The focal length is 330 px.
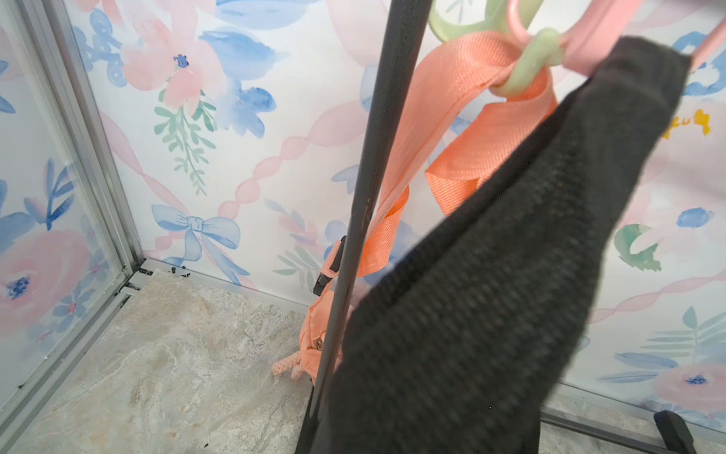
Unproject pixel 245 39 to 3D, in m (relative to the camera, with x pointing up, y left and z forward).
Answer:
(0.176, 0.119, 0.314)

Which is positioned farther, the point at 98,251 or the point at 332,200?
the point at 98,251

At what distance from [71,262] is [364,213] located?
1.639 feet

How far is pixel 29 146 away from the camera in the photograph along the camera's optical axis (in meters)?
0.352

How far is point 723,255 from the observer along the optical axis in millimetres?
393

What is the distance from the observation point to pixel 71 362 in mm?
430

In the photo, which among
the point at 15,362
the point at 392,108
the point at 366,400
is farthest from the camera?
the point at 15,362

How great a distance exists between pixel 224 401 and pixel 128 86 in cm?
38.7

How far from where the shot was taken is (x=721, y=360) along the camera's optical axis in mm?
501

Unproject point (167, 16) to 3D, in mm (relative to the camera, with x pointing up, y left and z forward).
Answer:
(197, 195, 308)

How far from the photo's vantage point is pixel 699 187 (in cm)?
34.7

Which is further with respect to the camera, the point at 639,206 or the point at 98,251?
the point at 98,251

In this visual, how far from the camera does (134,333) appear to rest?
0.466 meters

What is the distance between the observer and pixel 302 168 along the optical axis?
0.405m

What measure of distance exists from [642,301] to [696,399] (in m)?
0.263

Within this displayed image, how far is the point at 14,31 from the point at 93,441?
16.67 inches

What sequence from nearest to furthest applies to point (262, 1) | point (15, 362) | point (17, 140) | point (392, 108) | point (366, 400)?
point (366, 400) < point (392, 108) < point (262, 1) < point (17, 140) < point (15, 362)

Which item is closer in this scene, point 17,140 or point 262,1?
point 262,1

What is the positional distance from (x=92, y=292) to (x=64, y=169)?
20.6 centimetres

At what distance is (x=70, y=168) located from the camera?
407mm

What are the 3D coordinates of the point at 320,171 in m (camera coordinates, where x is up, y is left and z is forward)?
(0.065, 0.054, 0.404)

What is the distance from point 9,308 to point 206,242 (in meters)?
0.232

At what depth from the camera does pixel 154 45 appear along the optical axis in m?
0.329
